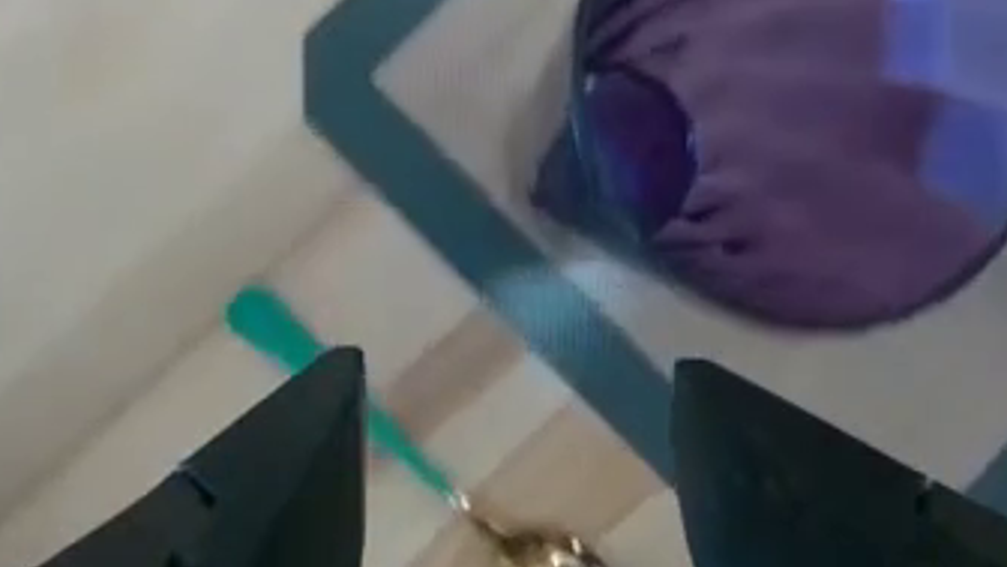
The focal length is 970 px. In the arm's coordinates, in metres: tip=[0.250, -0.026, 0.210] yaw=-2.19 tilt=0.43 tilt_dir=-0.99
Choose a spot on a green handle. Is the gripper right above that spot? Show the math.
Green handle: at (343, 388)
Going straight down, the gripper lands at: (369, 321)
Error right in the picture ≈ -0.022 m
Error up in the picture ≈ 0.003 m
Picture right, in the arm's axes = (cos(yaw), sin(yaw)) = (cos(-2.19), sin(-2.19)) = (-0.580, -0.814)
Picture up, in the arm's axes = (-sin(yaw), cos(yaw)) = (0.814, -0.580)
Move = error right × picture right + error up × picture up = -0.022 × (-0.580, -0.814) + 0.003 × (0.814, -0.580) = (0.015, 0.016) m
Target = tip + move = (0.250, -0.026) + (0.015, 0.016) = (0.265, -0.010) m
Distance to move = √(0.015² + 0.016²) = 0.022 m
Lined up (within 0.02 m)? 0.022 ≥ 0.02, so no
